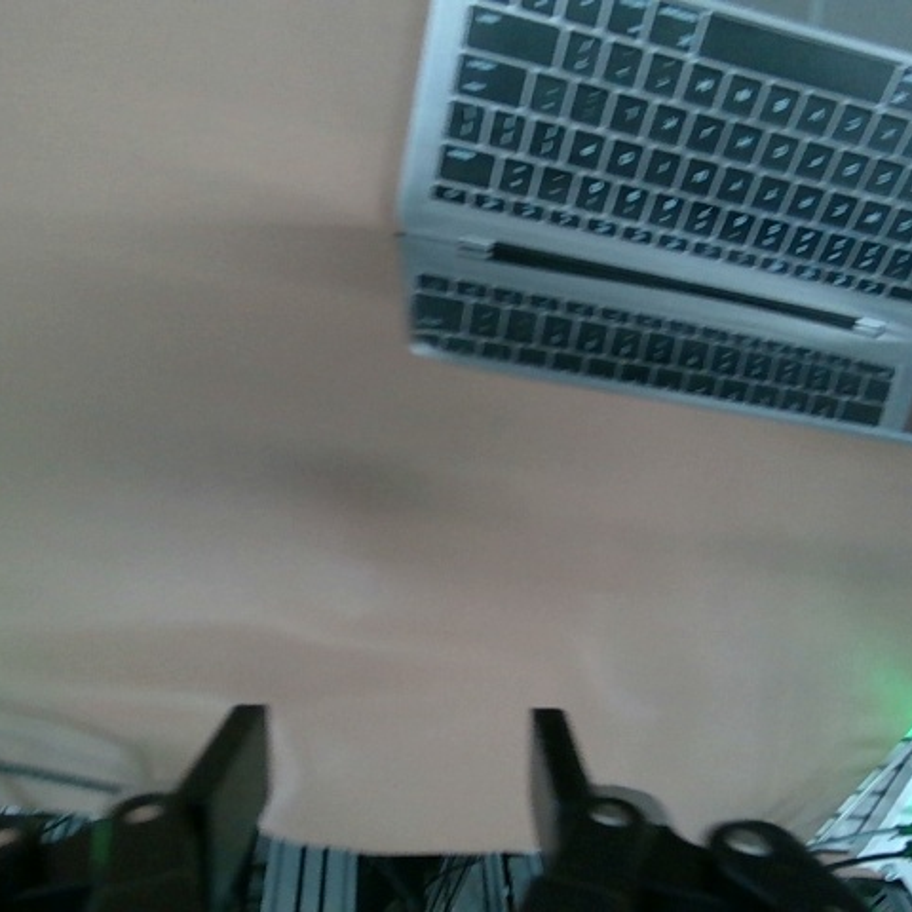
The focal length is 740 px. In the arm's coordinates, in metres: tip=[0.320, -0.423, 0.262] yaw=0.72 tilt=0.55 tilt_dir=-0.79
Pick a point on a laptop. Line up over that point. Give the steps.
Laptop: pixel (728, 204)
Where the gripper would land: (400, 282)
Offset right in the image ~ 0.161 m
Offset up in the image ~ 0.035 m
Image right, in the arm's axes = (cos(yaw), sin(yaw)) = (cos(0.72), sin(0.72)) = (0.752, 0.659)
Image up, in the arm's axes = (-sin(yaw), cos(yaw)) = (-0.659, 0.752)
Move = offset right * image right + offset up * image up = 0.161 * (0.752, 0.659) + 0.035 * (-0.659, 0.752) = (0.098, 0.132) m
New position = tip + move = (0.320, -0.423) + (0.098, 0.132) = (0.418, -0.291) m
Length of the move = sqrt(0.098**2 + 0.132**2) = 0.164 m
Lined up already (within 0.02 m)? 0.164 >= 0.02, so no
